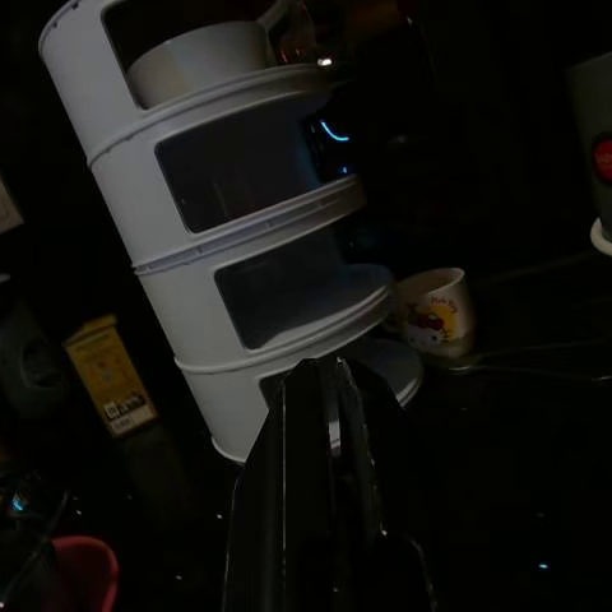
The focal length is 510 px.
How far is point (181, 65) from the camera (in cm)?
44.3
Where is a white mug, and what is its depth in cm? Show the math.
Position in the image: (434, 306)
Endpoints: (426, 272), (444, 356)
Size in the image = sqrt((444 - 426)^2 + (356 - 272)^2) = 86 px
Physical size ≈ 9.6 cm
Distance = focal length * physical size / size in the image = 510 * 9.6 / 86 = 56.9 cm
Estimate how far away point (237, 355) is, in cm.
44.0
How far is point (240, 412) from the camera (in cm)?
46.0
